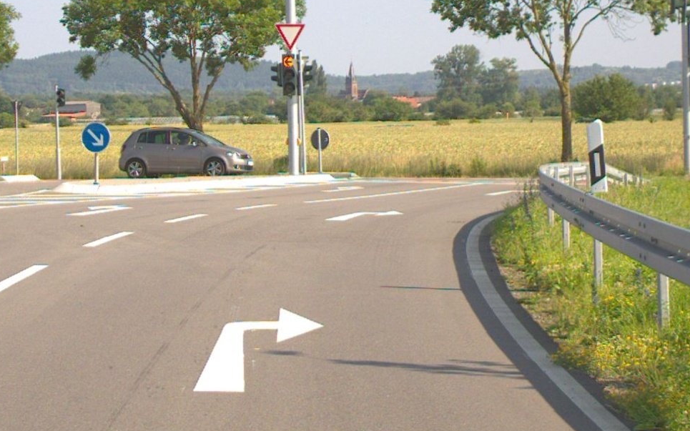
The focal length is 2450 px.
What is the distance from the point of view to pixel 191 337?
50.1 ft

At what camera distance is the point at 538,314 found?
17.4 m

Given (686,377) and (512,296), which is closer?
(686,377)

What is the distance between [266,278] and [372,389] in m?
7.55

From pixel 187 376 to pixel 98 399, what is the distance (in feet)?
3.54

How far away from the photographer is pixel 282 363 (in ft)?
45.5

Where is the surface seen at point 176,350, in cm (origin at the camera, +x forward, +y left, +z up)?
(1451, 100, -79)

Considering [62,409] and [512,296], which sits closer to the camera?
[62,409]

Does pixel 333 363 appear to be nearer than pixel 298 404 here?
No

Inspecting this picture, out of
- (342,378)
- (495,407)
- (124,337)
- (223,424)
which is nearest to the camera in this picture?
(223,424)

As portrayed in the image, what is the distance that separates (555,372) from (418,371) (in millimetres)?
774

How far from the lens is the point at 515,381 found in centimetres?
1324

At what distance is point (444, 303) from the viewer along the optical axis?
1819 cm

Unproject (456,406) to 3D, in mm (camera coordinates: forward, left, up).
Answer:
(12164, -549, -935)

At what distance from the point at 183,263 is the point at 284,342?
22.5ft

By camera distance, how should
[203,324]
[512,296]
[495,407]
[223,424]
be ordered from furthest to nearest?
[512,296] → [203,324] → [495,407] → [223,424]

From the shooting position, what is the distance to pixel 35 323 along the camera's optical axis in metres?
16.1

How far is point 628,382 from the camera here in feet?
43.5

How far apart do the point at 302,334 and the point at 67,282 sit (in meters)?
4.54

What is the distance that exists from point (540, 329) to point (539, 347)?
3.85 feet

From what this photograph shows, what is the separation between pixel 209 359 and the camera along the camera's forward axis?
1419 centimetres

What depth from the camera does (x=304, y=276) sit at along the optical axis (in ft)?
67.9

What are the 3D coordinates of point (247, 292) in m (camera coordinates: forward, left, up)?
(18.91, 0.76, -0.59)
